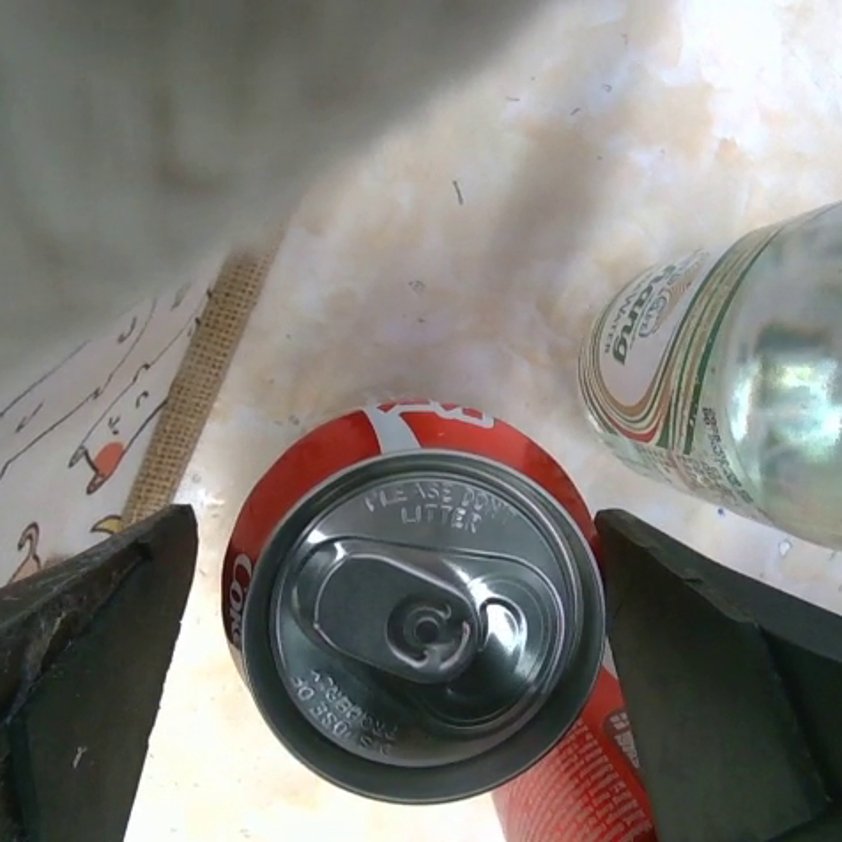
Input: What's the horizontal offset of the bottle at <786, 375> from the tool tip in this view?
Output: Something like 2.4 in to the right.
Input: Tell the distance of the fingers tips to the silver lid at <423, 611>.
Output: Approximately 1.3 in.
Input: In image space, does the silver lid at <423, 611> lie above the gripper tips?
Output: No.
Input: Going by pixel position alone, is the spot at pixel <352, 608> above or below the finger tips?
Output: The spot at pixel <352, 608> appears below the finger tips in the frame.
